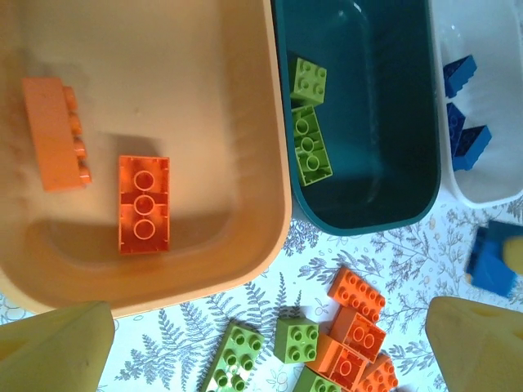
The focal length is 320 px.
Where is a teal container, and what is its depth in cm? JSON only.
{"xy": [371, 44], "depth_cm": 33.2}
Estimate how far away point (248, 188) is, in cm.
24.7
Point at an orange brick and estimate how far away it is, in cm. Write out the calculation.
Pixel: (351, 291)
Endpoints: (351, 306), (366, 283)
Span in pixels = √((366 - 351)² + (306 - 283)²) = 27 px
Physical span ≈ 2.8 cm
Depth = focal length × physical span / span in pixels = 320 × 2.8 / 27 = 33.2 cm
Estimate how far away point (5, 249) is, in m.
0.149
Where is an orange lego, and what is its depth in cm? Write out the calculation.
Pixel: (55, 126)
Endpoints: (45, 78), (67, 188)
Span in pixels = √((67 - 45)² + (188 - 78)²) = 112 px
Physical span ≈ 6.3 cm
Depth = focal length × physical span / span in pixels = 320 × 6.3 / 112 = 18.0 cm
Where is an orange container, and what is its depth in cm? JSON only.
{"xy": [173, 85], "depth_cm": 23.9}
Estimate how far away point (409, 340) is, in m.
0.359
